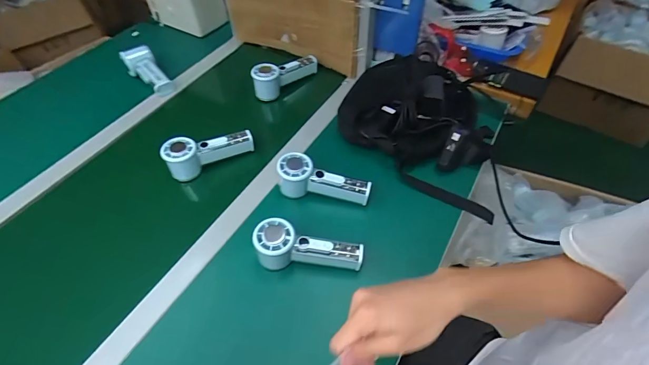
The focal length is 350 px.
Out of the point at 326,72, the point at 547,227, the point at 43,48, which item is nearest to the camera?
the point at 326,72

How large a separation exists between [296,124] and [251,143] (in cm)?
20.0

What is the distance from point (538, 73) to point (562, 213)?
0.407 meters

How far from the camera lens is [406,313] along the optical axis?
12.85 inches

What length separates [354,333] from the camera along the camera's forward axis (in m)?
0.324

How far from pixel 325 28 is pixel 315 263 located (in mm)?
496

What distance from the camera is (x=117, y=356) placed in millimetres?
454

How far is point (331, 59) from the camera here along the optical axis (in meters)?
0.783

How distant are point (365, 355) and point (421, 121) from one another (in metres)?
0.433

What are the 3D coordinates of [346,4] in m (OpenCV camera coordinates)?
(0.042, -0.337, 0.659)

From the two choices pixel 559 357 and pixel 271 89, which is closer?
pixel 559 357

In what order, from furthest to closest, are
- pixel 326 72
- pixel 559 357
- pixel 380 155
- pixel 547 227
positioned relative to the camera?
pixel 547 227 > pixel 326 72 > pixel 380 155 > pixel 559 357

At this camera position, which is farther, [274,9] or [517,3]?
[517,3]

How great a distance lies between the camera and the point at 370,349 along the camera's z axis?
32.2 centimetres

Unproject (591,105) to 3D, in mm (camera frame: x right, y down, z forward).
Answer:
(1139, -327, 1483)

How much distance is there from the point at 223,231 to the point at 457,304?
375mm

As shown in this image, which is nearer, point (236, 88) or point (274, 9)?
point (274, 9)

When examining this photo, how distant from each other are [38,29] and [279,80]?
70.38 inches

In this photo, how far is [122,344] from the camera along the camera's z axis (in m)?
0.463

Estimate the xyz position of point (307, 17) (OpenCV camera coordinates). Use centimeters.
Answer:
(-3.6, -34.6, 73.0)

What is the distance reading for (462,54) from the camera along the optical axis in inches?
30.37

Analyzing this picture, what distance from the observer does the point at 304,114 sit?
82.2cm

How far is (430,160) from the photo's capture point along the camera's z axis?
2.009 feet
